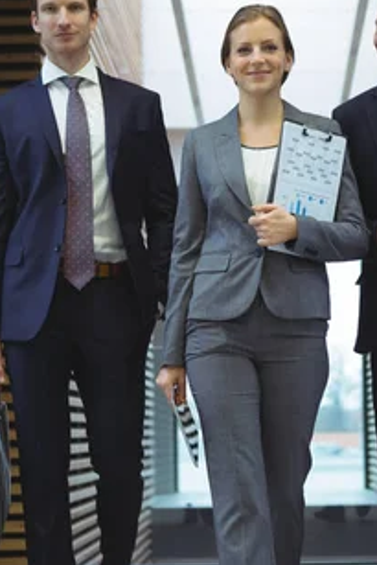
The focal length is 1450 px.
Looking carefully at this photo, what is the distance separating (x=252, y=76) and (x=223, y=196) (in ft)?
1.07

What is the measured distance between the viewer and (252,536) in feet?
12.2

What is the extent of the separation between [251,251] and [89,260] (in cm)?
52

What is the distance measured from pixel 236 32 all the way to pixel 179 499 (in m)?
11.7

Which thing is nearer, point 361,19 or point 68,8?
point 68,8

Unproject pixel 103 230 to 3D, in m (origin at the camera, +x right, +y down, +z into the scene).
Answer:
(-0.24, -0.15, 4.12)

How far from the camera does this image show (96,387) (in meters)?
4.14

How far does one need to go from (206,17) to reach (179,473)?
5807mm

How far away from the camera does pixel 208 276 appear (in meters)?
3.83

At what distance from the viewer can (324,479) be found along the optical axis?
47.2ft

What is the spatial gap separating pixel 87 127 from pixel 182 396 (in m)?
0.81

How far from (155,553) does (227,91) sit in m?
5.45

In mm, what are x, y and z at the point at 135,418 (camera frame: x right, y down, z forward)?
(-154, 393, 4194)

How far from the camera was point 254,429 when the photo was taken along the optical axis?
3804mm

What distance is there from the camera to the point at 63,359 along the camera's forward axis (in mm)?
4116

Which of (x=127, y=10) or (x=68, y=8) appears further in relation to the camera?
(x=127, y=10)

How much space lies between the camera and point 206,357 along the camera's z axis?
3.82 metres

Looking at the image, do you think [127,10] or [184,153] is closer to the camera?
[184,153]

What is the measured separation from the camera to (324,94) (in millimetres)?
16117

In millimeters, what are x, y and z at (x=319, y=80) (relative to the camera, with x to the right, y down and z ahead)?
(1395, -2162, 15490)

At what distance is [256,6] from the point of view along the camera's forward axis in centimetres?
396
